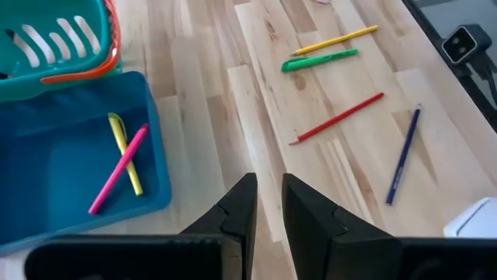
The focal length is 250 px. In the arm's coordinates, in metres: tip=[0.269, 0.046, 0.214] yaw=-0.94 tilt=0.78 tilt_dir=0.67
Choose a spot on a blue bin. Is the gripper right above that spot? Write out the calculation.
Blue bin: pixel (60, 154)
Where the gripper would land: (266, 234)
Offset right in the image ~ -0.298 m
Offset up in the image ~ 0.107 m
Image right, in the arm's axes = (cos(yaw), sin(yaw)) = (cos(-0.94), sin(-0.94)) = (0.590, -0.808)
Image up, in the arm's axes = (-sin(yaw), cos(yaw)) = (0.808, 0.590)
Move = offset right * image right + offset up * image up = -0.298 * (0.590, -0.808) + 0.107 * (0.808, 0.590) = (-0.089, 0.304) m
Target = tip + move = (0.269, 0.046) + (-0.089, 0.304) = (0.180, 0.350) m
Distance to move = sqrt((-0.089)**2 + 0.304**2) = 0.317 m
Lined up (within 0.02 m)? 0.317 >= 0.02, so no
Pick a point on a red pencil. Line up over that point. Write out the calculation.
Red pencil: pixel (377, 97)
Where the gripper would land: (266, 234)
Offset right in the image ~ 0.180 m
Offset up in the image ~ 0.204 m
Image right, in the arm's axes = (cos(yaw), sin(yaw)) = (cos(-0.94), sin(-0.94)) = (0.590, -0.808)
Image up, in the arm's axes = (-sin(yaw), cos(yaw)) = (0.808, 0.590)
Move = offset right * image right + offset up * image up = 0.180 * (0.590, -0.808) + 0.204 * (0.808, 0.590) = (0.271, -0.025) m
Target = tip + move = (0.269, 0.046) + (0.271, -0.025) = (0.540, 0.021) m
Distance to move = sqrt(0.271**2 + (-0.025)**2) = 0.272 m
Lined up to begin with (within 0.02 m)? 0.272 >= 0.02, so no
